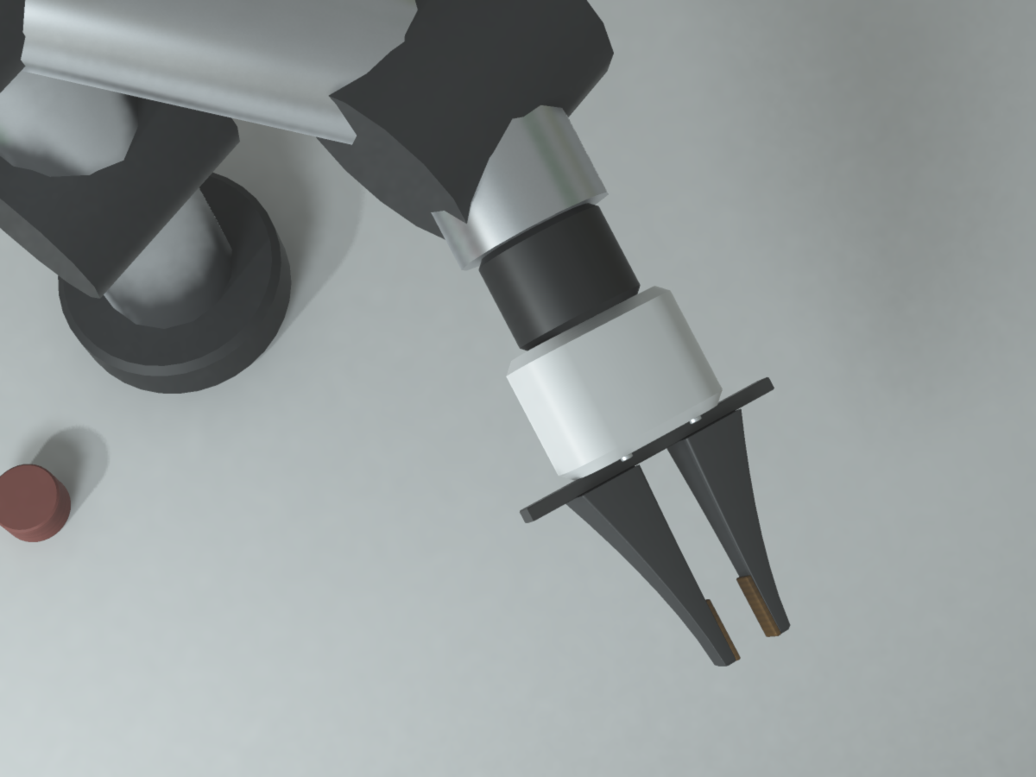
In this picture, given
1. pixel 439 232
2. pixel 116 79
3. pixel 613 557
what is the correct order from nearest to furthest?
1. pixel 116 79
2. pixel 439 232
3. pixel 613 557

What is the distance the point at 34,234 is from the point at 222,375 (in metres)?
0.178

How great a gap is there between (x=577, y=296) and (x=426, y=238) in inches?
10.48

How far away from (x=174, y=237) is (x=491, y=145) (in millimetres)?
207

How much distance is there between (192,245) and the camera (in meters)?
0.892

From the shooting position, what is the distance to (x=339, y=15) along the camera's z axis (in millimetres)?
718

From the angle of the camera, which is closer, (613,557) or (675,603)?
(675,603)

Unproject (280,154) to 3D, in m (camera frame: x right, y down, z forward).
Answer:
(-0.130, -0.128, 1.013)

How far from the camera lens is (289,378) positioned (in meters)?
0.968

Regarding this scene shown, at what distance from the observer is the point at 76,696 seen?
3.020 feet

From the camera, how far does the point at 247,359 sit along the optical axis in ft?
3.152

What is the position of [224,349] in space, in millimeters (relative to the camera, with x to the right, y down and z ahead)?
(-149, -20, 940)

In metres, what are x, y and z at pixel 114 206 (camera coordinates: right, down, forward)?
(-0.174, -0.078, 0.801)

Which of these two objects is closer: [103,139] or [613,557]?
[103,139]

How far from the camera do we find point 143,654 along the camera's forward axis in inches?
36.41

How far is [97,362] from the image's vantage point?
97.4 centimetres

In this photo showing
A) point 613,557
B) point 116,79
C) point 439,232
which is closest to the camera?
point 116,79

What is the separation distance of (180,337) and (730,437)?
0.318m

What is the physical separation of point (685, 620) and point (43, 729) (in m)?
0.349

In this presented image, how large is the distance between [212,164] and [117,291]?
10.1 centimetres

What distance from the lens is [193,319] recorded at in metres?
0.944

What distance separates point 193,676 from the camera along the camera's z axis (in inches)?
36.19
